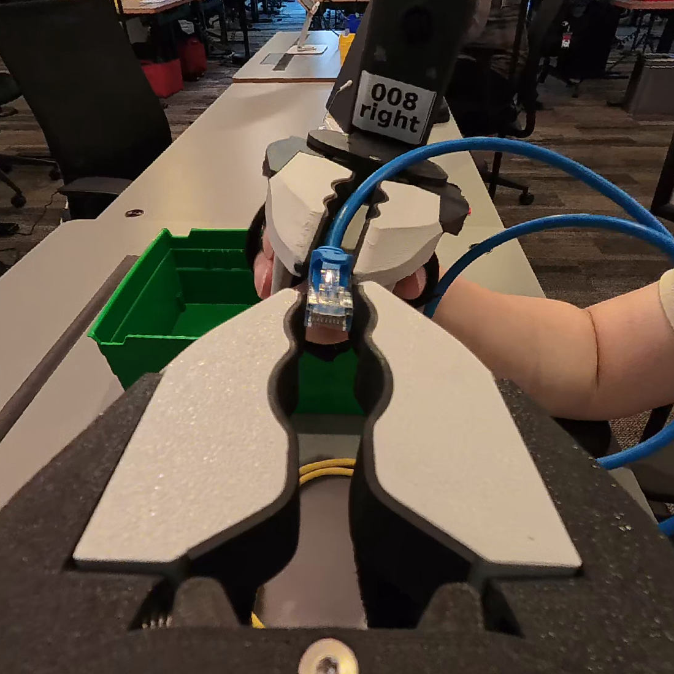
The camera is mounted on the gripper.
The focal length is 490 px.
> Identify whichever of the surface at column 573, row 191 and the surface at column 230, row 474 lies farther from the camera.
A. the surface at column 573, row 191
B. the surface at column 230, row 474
A. the surface at column 573, row 191
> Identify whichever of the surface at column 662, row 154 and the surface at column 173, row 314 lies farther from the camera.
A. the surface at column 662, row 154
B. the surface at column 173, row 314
A. the surface at column 662, row 154
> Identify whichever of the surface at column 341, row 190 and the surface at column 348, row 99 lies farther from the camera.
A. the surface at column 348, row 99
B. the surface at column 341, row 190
A. the surface at column 348, row 99
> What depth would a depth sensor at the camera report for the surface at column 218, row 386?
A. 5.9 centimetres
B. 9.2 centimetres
B. 9.2 centimetres
